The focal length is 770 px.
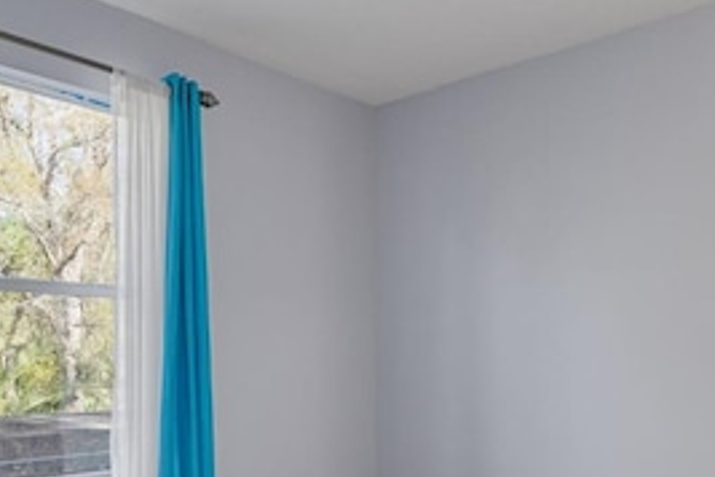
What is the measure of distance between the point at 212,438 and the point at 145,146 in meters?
1.26

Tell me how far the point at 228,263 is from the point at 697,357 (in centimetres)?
215

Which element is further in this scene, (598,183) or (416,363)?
(416,363)

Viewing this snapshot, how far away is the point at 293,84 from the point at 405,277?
1164mm

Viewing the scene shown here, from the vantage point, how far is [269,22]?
359 centimetres

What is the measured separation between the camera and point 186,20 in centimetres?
359

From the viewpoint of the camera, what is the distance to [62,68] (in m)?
3.22

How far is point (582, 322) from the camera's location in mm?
3513

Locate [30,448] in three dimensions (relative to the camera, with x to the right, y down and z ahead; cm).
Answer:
(-128, 84, 302)

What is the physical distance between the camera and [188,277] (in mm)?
3364

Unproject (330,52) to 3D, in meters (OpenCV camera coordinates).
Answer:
(-0.11, -0.85, 3.88)

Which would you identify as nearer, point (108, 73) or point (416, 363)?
point (108, 73)

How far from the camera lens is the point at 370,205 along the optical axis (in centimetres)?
453

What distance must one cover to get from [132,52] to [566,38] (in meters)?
1.90

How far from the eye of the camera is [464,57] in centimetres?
390

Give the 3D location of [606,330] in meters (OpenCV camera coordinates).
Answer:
(1.13, 0.43, 3.42)

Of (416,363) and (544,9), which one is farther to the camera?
(416,363)

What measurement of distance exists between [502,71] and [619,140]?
2.57ft

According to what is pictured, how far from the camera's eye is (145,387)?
3.16 metres

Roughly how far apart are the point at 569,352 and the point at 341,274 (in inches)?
53.3

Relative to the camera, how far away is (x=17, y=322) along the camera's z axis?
3.05 m
